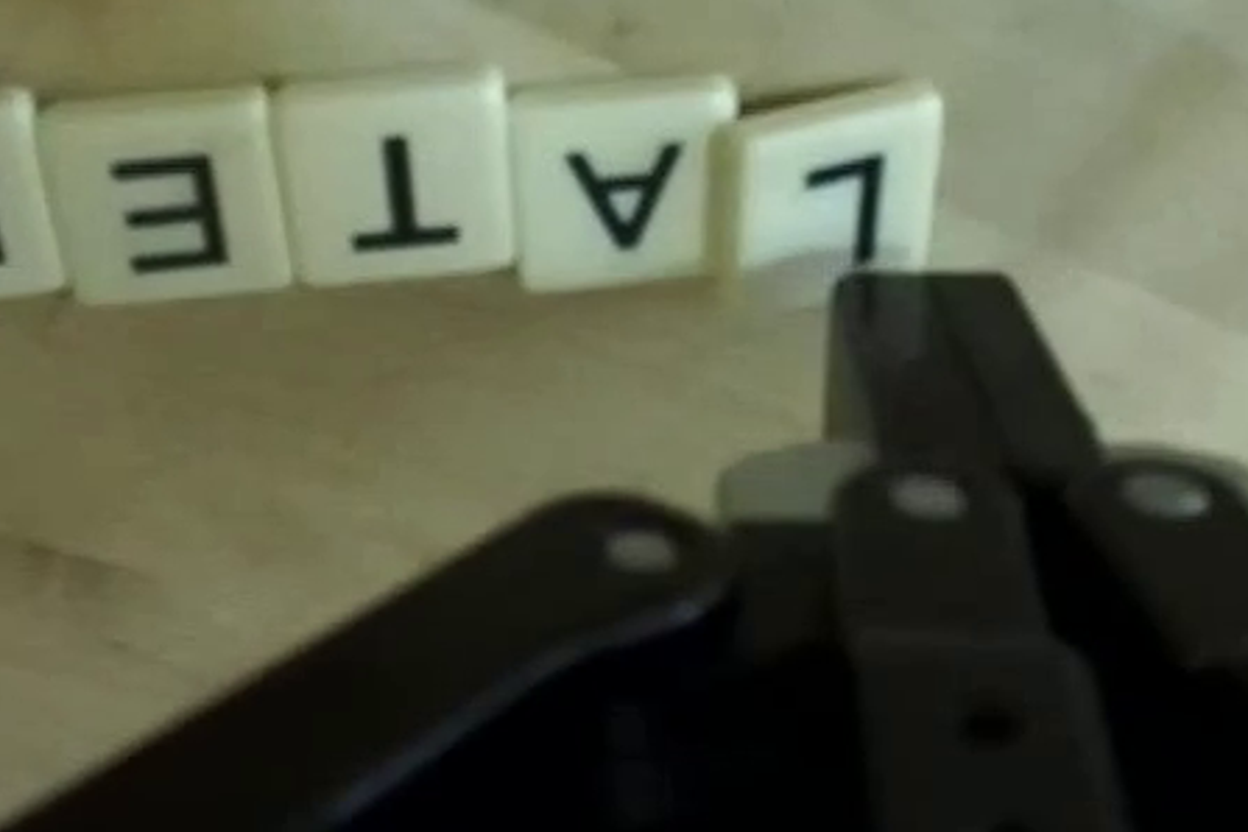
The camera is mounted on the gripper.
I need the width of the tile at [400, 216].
Around 18 mm, I'd say.
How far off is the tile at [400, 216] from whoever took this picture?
I'd say 171 mm.
